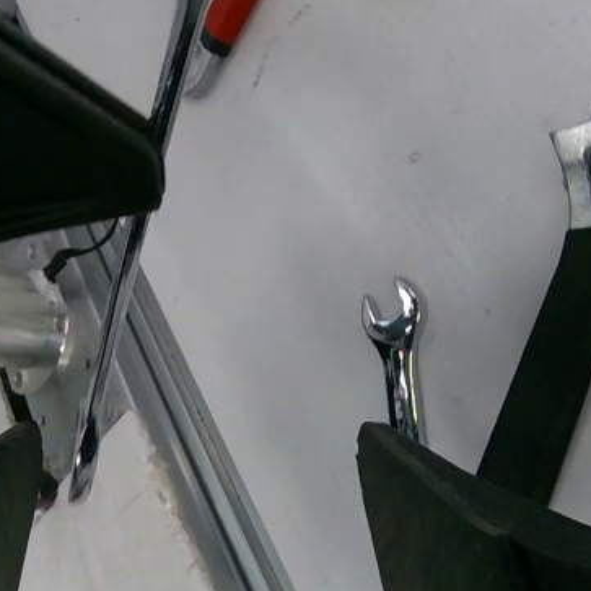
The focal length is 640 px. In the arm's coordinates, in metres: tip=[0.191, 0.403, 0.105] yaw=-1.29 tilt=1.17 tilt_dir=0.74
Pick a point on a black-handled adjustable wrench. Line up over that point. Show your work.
Black-handled adjustable wrench: at (588, 295)
Going straight down, the gripper lands at: (432, 432)
Error right in the image ≈ 0.056 m
Error up in the image ≈ 0.039 m
Image right, in the arm's axes = (cos(yaw), sin(yaw)) = (cos(-1.29), sin(-1.29)) = (0.277, -0.961)
Image up, in the arm's axes = (-sin(yaw), cos(yaw)) = (0.961, 0.277)
Move = error right × image right + error up × image up = 0.056 × (0.277, -0.961) + 0.039 × (0.961, 0.277) = (0.053, -0.043) m
Goal = tip + move = (0.191, 0.403) + (0.053, -0.043) = (0.244, 0.360) m
Length of the move = √(0.053² + (-0.043)²) = 0.068 m
Lined up before moving (within 0.02 m)? 0.068 ≥ 0.02, so no
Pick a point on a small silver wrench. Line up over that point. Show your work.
Small silver wrench: at (401, 352)
Going straight down, the gripper lands at: (432, 432)
Error right in the image ≈ -0.008 m
Error up in the image ≈ 0.028 m
Image right, in the arm's axes = (cos(yaw), sin(yaw)) = (cos(-1.29), sin(-1.29)) = (0.277, -0.961)
Image up, in the arm's axes = (-sin(yaw), cos(yaw)) = (0.961, 0.277)
Move = error right × image right + error up × image up = -0.008 × (0.277, -0.961) + 0.028 × (0.961, 0.277) = (0.025, 0.015) m
Goal = tip + move = (0.191, 0.403) + (0.025, 0.015) = (0.216, 0.418) m
Length of the move = √(0.025² + 0.015²) = 0.029 m
Lined up before moving (within 0.02 m)? 0.029 ≥ 0.02, so no
